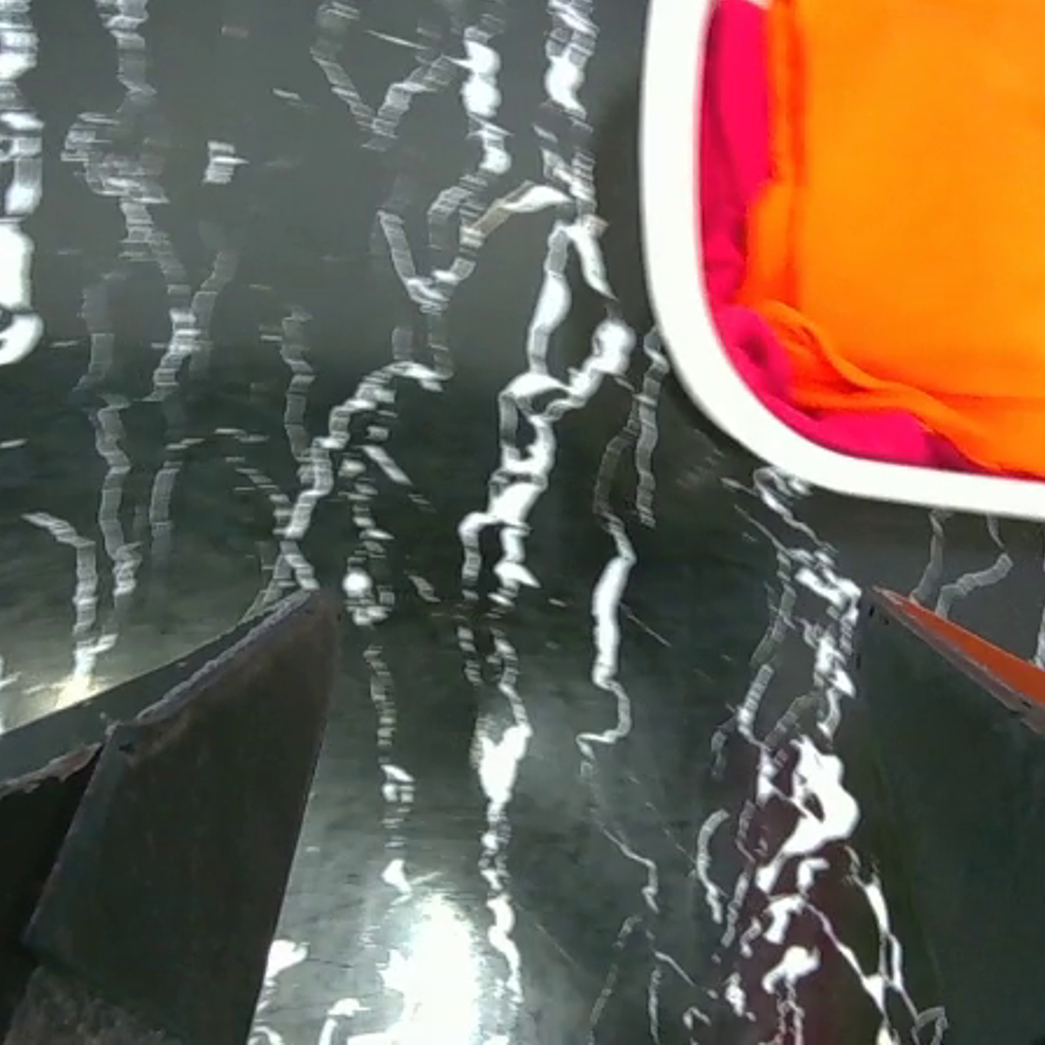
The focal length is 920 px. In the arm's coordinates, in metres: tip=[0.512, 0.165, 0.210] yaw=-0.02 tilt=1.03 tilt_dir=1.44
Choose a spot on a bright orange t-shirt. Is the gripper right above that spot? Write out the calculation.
Bright orange t-shirt: pixel (987, 206)
Spot straight below the gripper: (509, 624)
Gap right in the image ≈ 0.175 m
Gap up in the image ≈ 0.153 m
Image right, in the arm's axes = (cos(yaw), sin(yaw)) = (cos(-0.02), sin(-0.02)) = (1.000, -0.020)
Image up, in the arm's axes = (-sin(yaw), cos(yaw)) = (0.020, 1.000)
Move = gap right × image right + gap up × image up = 0.175 × (1.000, -0.020) + 0.153 × (0.020, 1.000) = (0.178, 0.149) m
Target = tip + move = (0.512, 0.165) + (0.178, 0.149) = (0.690, 0.314) m
Distance to move = √(0.178² + 0.149²) = 0.232 m
Lined up (within 0.02 m)? 0.232 ≥ 0.02, so no
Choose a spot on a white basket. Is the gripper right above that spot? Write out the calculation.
White basket: pixel (679, 276)
Spot straight below the gripper: (509, 624)
Gap right in the image ≈ 0.045 m
Gap up in the image ≈ 0.102 m
Image right, in the arm's axes = (cos(yaw), sin(yaw)) = (cos(-0.02), sin(-0.02)) = (1.000, -0.020)
Image up, in the arm's axes = (-sin(yaw), cos(yaw)) = (0.020, 1.000)
Move = gap right × image right + gap up × image up = 0.045 × (1.000, -0.020) + 0.102 × (0.020, 1.000) = (0.047, 0.101) m
Target = tip + move = (0.512, 0.165) + (0.047, 0.101) = (0.559, 0.266) m
Distance to move = √(0.047² + 0.101²) = 0.111 m
Lined up (within 0.02 m)? 0.111 ≥ 0.02, so no
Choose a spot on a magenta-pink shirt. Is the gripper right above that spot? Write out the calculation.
Magenta-pink shirt: pixel (738, 136)
Spot straight below the gripper: (509, 624)
Gap right in the image ≈ 0.084 m
Gap up in the image ≈ 0.183 m
Image right, in the arm's axes = (cos(yaw), sin(yaw)) = (cos(-0.02), sin(-0.02)) = (1.000, -0.020)
Image up, in the arm's axes = (-sin(yaw), cos(yaw)) = (0.020, 1.000)
Move = gap right × image right + gap up × image up = 0.084 × (1.000, -0.020) + 0.183 × (0.020, 1.000) = (0.088, 0.181) m
Target = tip + move = (0.512, 0.165) + (0.088, 0.181) = (0.600, 0.346) m
Distance to move = √(0.088² + 0.181²) = 0.201 m
Lined up (within 0.02 m)? 0.201 ≥ 0.02, so no
